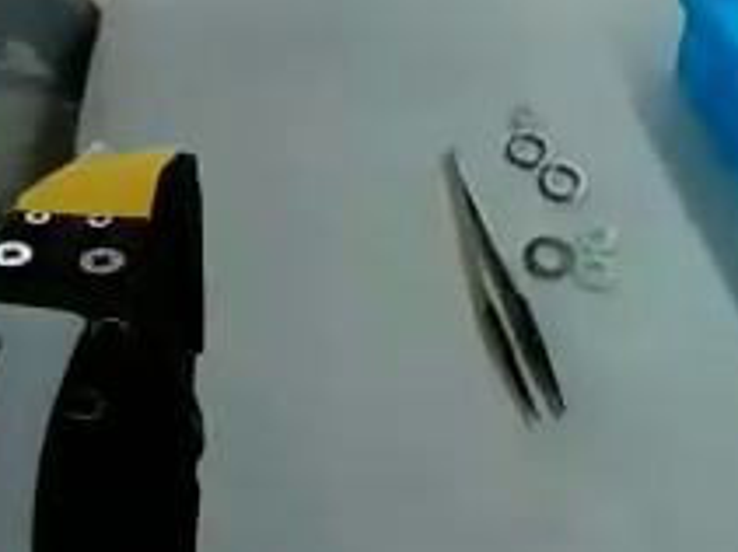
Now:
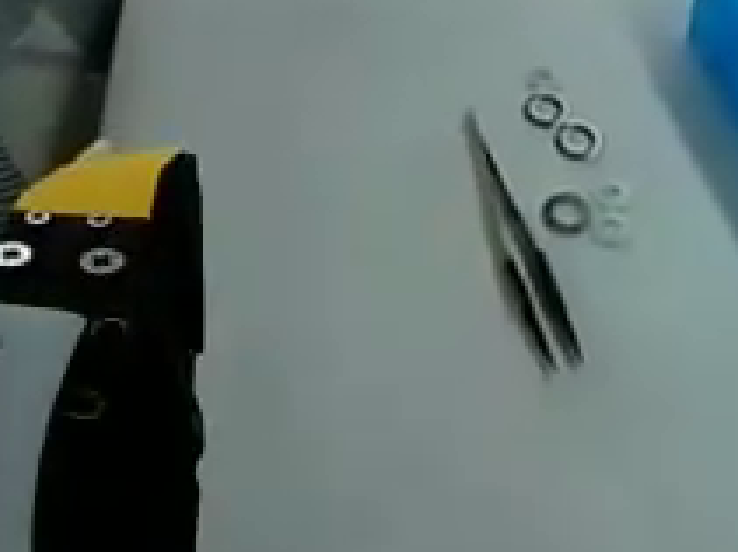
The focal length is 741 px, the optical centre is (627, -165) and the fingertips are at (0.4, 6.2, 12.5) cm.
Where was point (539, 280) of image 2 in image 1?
[521, 326]
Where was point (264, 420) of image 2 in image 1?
[251, 452]
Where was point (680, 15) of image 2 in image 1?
[668, 51]
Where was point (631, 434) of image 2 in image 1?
[616, 479]
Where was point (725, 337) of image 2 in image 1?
[713, 381]
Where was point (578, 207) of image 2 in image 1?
[562, 251]
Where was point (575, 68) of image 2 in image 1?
[559, 106]
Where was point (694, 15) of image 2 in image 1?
[682, 51]
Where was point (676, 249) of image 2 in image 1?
[663, 293]
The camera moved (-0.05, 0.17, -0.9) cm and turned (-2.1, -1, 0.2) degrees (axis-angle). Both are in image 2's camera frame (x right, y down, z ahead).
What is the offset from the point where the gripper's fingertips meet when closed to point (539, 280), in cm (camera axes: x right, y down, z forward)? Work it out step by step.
In image 1: (521, 326)
Lens distortion: too large to triangulate
Estimated depth ≈ 23.5 cm
Right of the camera ≈ -3.2 cm
Down from the camera ≈ 16.4 cm
From the fingertips = (right, down, depth) - fingertips = (-3.2, 16.4, 23.5) - (0.4, 6.2, 12.5) = (-3.6, 10.2, 11.0) cm
Would closing now pinch that exact spot? no
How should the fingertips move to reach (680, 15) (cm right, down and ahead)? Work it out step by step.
In image 1: (668, 51)
Lens distortion: small
Corrected for the turn = (668, 51) rotated by (2.1, 1, -0.2) degrees = (681, 22)
Disparity in y = 22 - 15 = 7 px, too small to triangulate
Estimated depth ≈ 36.9 cm
Right of the camera ≈ 2.7 cm
Down from the camera ≈ 9.2 cm
From the fingertips = (right, down, depth) - fingertips = (2.7, 9.2, 36.9) - (0.4, 6.2, 12.5) = (2.3, 3.0, 24.4) cm
Would closing now pinch that exact spot? no
